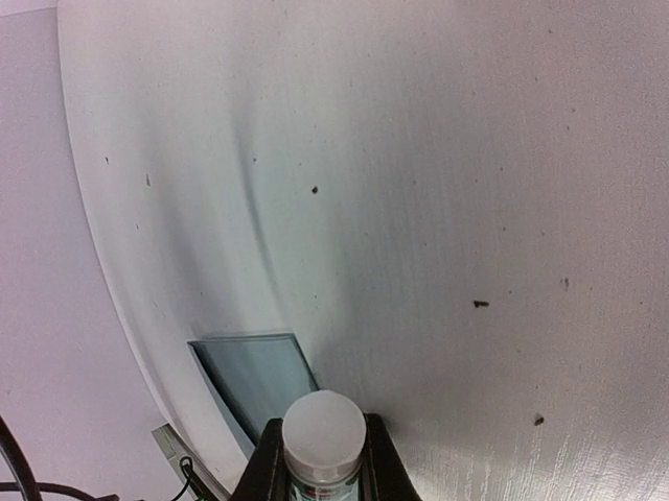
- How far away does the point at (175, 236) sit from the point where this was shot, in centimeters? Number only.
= 15.9
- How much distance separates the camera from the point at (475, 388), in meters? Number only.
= 0.065
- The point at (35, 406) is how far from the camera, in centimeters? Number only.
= 39.4
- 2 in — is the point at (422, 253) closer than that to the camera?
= No.
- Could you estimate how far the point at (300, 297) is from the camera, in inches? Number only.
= 3.9
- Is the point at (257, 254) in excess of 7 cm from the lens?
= Yes.
